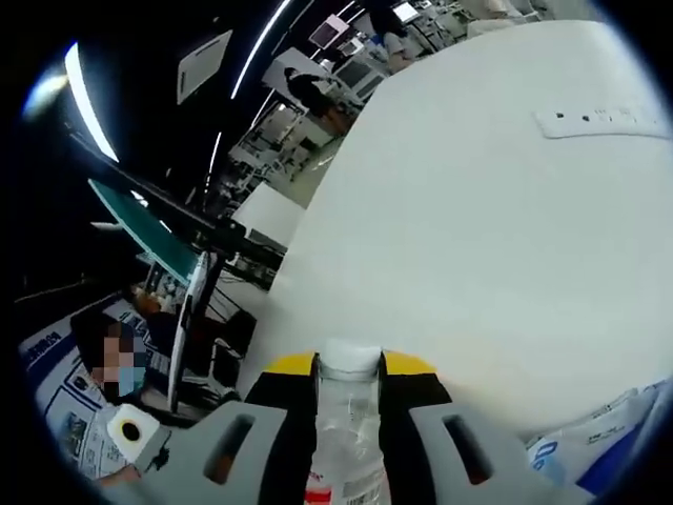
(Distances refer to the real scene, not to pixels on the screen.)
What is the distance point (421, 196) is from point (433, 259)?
0.275 feet

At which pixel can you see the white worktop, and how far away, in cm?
[473, 210], 17.1 cm

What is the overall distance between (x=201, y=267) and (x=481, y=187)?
13.94 inches

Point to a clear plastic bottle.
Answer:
[347, 421]

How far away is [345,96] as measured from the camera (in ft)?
8.60

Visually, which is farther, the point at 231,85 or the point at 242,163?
the point at 242,163

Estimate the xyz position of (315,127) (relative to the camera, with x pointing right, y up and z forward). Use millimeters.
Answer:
(-573, 2339, 3544)

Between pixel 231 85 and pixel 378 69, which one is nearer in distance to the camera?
pixel 378 69

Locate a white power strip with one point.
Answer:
(602,119)

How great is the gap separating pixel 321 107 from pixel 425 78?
9.822 feet

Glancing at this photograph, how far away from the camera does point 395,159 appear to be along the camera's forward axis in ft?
1.00

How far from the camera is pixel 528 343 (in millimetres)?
95

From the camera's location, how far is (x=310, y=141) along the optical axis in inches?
165.51

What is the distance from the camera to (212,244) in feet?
1.27

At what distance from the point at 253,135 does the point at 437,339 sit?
559.4 cm

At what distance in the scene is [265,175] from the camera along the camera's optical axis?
4.47m

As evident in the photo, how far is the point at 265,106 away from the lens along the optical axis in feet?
13.67

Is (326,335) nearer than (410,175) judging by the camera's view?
Yes

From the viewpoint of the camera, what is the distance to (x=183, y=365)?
0.24m

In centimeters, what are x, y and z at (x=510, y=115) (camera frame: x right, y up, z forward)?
(19.3, 16.7, 16.8)
